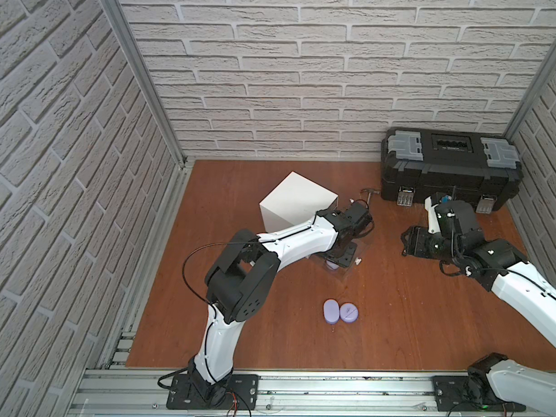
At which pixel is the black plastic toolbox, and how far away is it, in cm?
(421, 165), 98.1 cm
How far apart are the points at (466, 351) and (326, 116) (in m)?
0.802
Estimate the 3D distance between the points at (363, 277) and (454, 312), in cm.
25.6
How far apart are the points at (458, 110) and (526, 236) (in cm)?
47.0
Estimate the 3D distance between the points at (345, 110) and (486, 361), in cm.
80.1
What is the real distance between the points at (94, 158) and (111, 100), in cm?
17.1
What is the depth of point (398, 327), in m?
0.847
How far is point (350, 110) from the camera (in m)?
1.101
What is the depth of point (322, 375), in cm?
78.9
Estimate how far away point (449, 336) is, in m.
0.842
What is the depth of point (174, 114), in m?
1.119
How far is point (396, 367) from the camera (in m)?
0.793
